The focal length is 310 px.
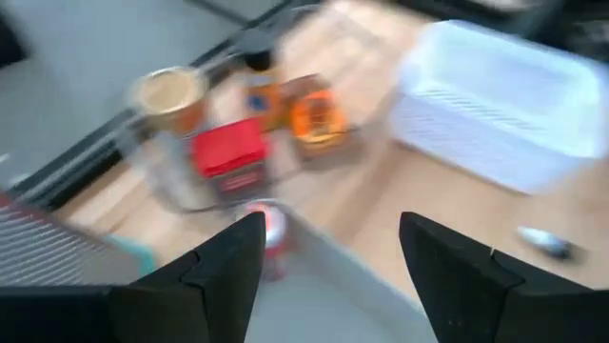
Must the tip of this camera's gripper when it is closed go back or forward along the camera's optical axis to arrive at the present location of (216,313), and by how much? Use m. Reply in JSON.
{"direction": "back", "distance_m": 0.045}

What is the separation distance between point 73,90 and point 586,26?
6.198 ft

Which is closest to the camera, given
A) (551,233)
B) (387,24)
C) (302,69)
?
(551,233)

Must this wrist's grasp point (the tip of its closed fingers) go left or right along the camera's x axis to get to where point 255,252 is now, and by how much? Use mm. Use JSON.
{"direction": "left", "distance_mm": 25}

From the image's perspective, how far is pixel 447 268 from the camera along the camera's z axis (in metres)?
0.077

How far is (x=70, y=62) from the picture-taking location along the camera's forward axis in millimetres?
1622

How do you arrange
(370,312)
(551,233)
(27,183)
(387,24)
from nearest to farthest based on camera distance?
(370,312)
(551,233)
(27,183)
(387,24)

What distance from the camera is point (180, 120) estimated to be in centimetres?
26.3

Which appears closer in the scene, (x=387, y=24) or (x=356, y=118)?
(x=356, y=118)

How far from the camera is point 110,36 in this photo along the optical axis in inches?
68.51

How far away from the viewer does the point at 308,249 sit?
26.9 centimetres

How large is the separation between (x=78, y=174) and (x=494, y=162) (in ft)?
1.476

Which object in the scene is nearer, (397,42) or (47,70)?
(397,42)

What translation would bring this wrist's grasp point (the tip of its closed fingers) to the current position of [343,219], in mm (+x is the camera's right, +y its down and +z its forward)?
(29, 28, 215)

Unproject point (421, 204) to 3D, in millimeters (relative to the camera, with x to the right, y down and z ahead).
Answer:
(124, 33, 334)

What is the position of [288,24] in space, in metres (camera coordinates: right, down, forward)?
(-0.030, -0.245, 0.502)

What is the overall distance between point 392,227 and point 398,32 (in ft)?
1.128

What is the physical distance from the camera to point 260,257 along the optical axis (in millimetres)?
97

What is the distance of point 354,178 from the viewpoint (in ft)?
1.154

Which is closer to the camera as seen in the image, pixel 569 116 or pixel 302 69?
pixel 569 116

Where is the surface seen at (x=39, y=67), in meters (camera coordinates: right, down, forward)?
(-1.403, -0.561, 1.600)

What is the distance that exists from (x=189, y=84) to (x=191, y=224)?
14.2 centimetres

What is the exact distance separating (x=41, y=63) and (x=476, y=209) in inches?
84.14

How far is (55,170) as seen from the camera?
1.121 ft

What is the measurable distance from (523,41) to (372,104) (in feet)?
0.903

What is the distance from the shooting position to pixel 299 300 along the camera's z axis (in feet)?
0.913

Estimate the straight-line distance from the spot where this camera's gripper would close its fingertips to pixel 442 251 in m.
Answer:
0.039
